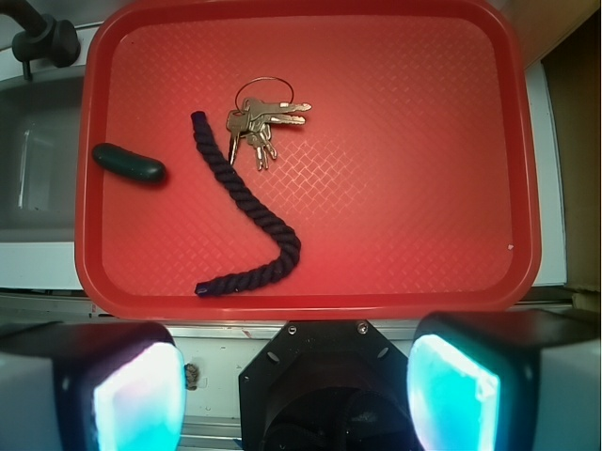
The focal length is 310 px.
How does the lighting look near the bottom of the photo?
Bright bluish-white light glows from the two gripper fingers, looking washed out in places.
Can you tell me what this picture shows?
A red tray seen from above holds a bunch of keys, a dark twisted rope and a dark green oblong object, with a sink to the left and a gripper along the bottom edge.
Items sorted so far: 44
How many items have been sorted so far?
44 items
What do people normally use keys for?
They are used to open and close locks.
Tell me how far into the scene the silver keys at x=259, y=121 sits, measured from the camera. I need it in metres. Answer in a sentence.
In this image, the depth of the silver keys at x=259, y=121 is roughly 0.286 meters.
